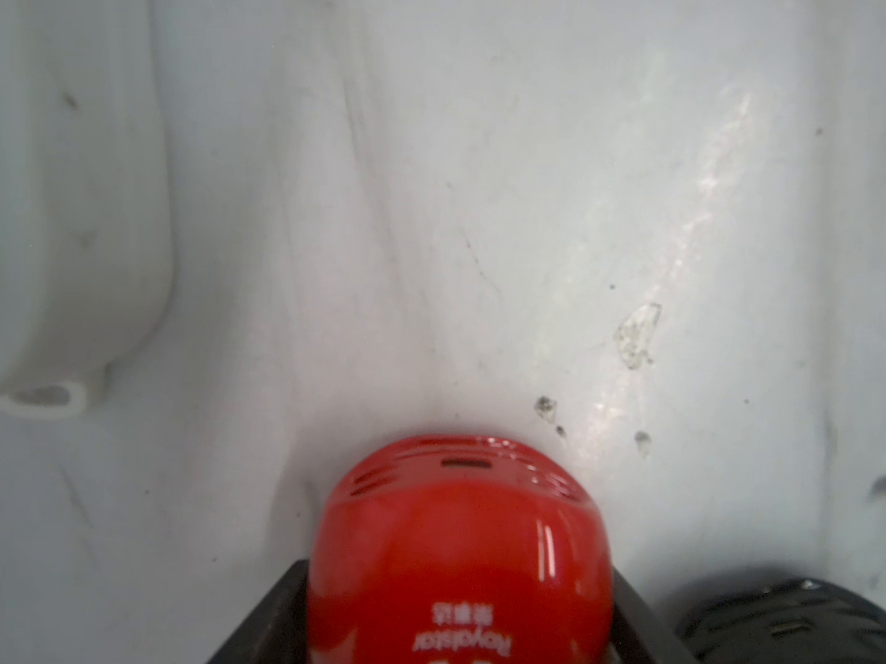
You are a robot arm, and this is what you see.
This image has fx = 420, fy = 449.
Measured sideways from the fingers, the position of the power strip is 5.9 centimetres to the left.
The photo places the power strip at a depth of 5.6 centimetres.
